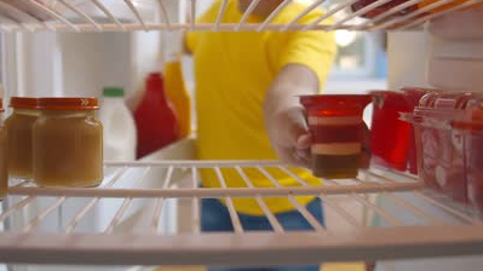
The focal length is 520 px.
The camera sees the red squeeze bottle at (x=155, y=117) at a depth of 94.7 centimetres.
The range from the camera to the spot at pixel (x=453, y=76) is 48.6 centimetres.
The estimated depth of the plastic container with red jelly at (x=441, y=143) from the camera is 38.6 centimetres.
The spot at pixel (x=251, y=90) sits 85.7 centimetres from the camera.
